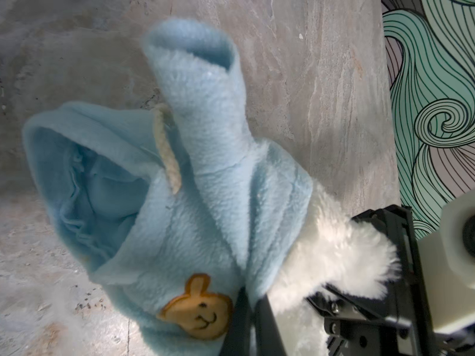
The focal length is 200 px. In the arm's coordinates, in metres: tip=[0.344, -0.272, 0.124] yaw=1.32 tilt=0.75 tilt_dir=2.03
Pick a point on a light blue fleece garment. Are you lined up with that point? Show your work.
Light blue fleece garment: pixel (226, 235)
Going straight down, the gripper lands at: (174, 240)
Error right in the picture ≈ -0.014 m (measured parallel to the ground, though from here the point appears right of the landing spot)
Error up in the picture ≈ 0.031 m
Picture right, in the arm's axes = (cos(yaw), sin(yaw)) = (cos(1.32), sin(1.32)) = (0.248, 0.969)
Picture up, in the arm's axes = (-sin(yaw), cos(yaw)) = (-0.969, 0.248)
Move = error right · picture right + error up · picture up = -0.014 · (0.248, 0.969) + 0.031 · (-0.969, 0.248) = (-0.034, -0.006) m
Target = tip + move = (0.344, -0.272) + (-0.034, -0.006) = (0.310, -0.278) m
Length of the move = √((-0.034)² + (-0.006)²) = 0.035 m
Lined up (within 0.02 m)? 0.035 ≥ 0.02, so no
